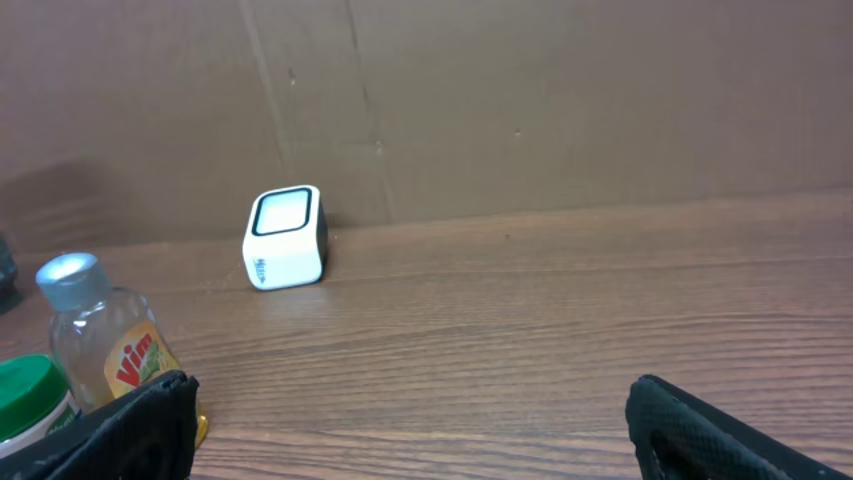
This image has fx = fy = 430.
[request] What's the lateral misalignment of the jar near [40, 408] relative to the jaws (inches)? Roughly is fine. Say it as you would aloud.
[reply] left by ten inches
[request] To get my fingers lined up with the bottle near [108, 346], which way and how far do I move sideways (inches)? Roughly is fine. Say it as you would aloud.
[reply] left by eight inches
[request] Tell me whether the jaws would still fall short of the bottle near [108, 346] once pushed 3.5 inches along their axis.
[reply] yes
[request] if the hand moves 10 inches straight ahead, does it still fall short of the jar near [40, 408]
[reply] no
